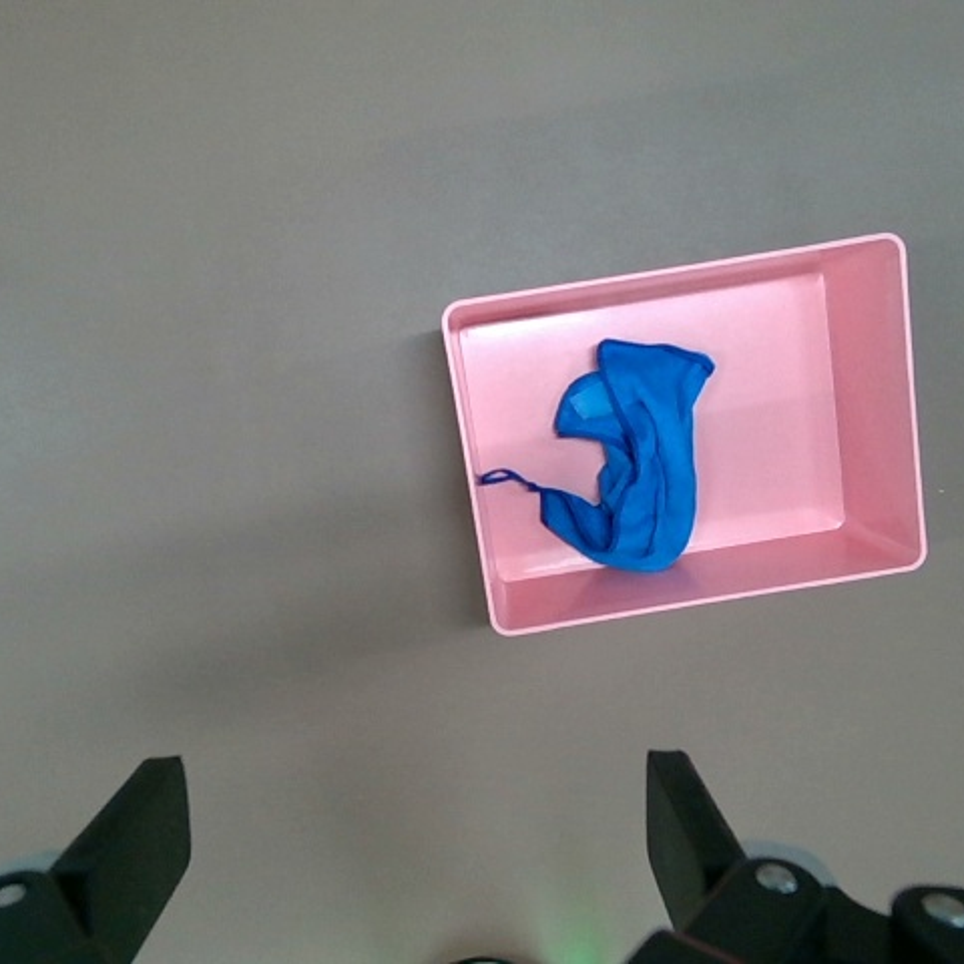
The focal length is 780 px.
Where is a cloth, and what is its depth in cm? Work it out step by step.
Location: (635, 472)
Edge pixels: (564, 539), (698, 353)
Size in pixels = sqrt((698 - 564)**2 + (539 - 353)**2) = 229 px
Actual size ~ 18.5 cm
Depth = focal length * actual size / size in pixels = 780 * 18.5 / 229 = 63.0 cm
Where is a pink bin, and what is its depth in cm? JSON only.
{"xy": [866, 422], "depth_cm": 60.1}
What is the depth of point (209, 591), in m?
0.661
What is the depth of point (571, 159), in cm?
61.0
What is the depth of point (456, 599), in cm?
66.5
